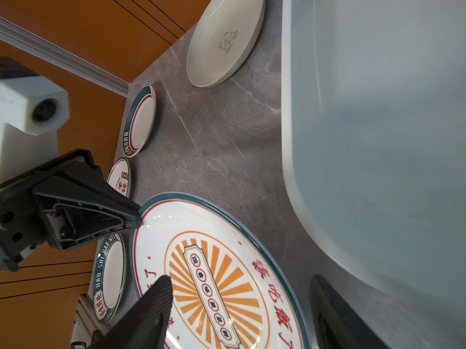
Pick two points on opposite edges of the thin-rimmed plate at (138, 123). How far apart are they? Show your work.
Real span ≈ 19.8 cm
Edges: (127, 156), (151, 86)
Apparent span = sqrt((151 - 127)^2 + (156 - 86)^2) = 74 px
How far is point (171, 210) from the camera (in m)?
0.161
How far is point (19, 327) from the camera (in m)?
0.573
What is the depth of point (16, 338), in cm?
56.7
